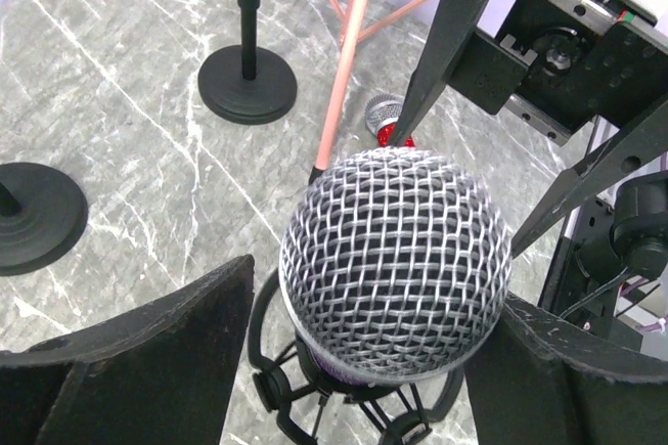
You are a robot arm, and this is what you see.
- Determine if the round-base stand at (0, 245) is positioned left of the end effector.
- yes
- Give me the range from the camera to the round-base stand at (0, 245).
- 373 millimeters
